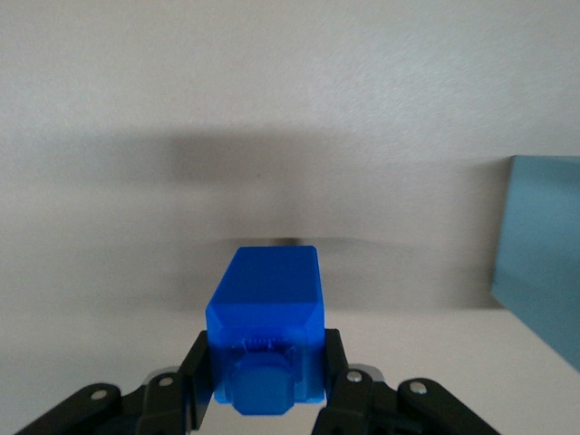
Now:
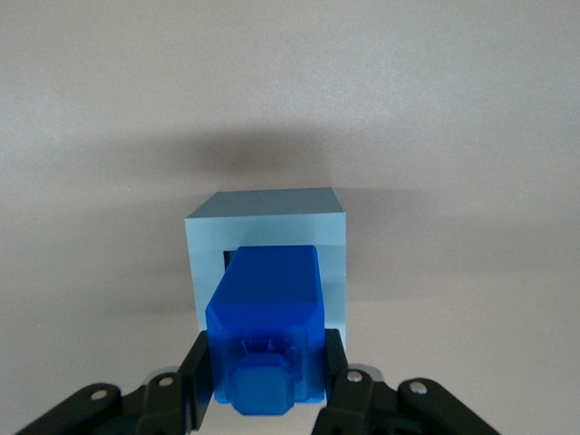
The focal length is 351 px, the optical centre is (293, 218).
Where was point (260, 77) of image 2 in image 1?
out of view
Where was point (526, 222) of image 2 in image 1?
out of view
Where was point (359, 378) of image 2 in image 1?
on the gripper
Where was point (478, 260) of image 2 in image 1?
out of view
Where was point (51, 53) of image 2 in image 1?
out of view
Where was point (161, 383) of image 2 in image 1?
on the gripper
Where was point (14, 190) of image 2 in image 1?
[242, 136]
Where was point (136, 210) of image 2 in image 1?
[400, 174]
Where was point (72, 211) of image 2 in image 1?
[313, 169]
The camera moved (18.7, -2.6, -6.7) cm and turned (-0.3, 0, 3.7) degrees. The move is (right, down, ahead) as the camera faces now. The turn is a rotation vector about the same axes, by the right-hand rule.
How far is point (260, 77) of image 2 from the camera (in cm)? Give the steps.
Match in image 1: out of view, so can't triangulate
Depth: about 25.0 cm
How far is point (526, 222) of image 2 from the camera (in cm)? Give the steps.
Match in image 1: out of view, so can't triangulate
Depth: about 27.6 cm
